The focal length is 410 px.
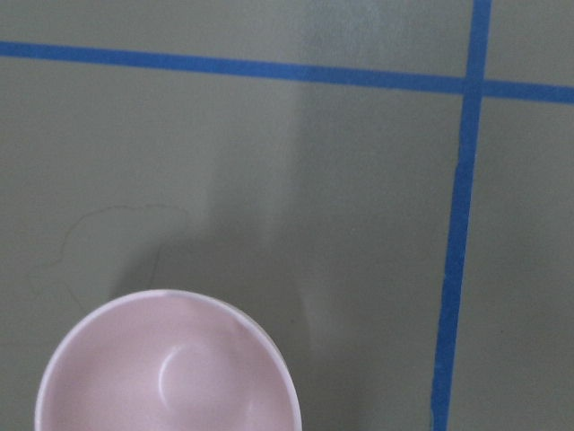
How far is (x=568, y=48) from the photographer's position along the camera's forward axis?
229mm

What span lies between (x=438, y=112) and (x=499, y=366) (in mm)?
144

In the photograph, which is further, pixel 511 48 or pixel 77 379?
pixel 511 48

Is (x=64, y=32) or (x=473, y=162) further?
(x=64, y=32)

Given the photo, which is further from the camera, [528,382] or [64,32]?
[64,32]

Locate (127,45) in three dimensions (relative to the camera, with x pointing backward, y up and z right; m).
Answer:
(-0.255, 0.104, -0.098)

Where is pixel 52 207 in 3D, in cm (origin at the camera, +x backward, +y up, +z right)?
(-25.5, 0.4, -14.5)

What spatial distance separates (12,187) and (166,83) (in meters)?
0.117

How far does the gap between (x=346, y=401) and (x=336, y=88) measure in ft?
0.586

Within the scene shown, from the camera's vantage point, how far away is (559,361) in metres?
0.222

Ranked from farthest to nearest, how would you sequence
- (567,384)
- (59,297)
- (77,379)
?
(59,297), (567,384), (77,379)

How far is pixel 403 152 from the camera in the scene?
235 mm

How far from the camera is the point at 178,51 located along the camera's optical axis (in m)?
0.252

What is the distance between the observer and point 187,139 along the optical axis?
248mm

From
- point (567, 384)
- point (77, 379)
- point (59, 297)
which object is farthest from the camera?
point (59, 297)

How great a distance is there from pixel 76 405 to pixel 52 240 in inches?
4.10

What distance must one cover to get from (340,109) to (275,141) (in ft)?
0.137

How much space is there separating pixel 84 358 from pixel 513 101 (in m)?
0.260

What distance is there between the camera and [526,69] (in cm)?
23.1

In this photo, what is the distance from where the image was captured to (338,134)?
0.786 ft

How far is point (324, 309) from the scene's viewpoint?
0.236m

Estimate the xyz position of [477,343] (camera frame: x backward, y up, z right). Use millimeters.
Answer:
(-226, -71, 104)

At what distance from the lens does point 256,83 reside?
0.246m
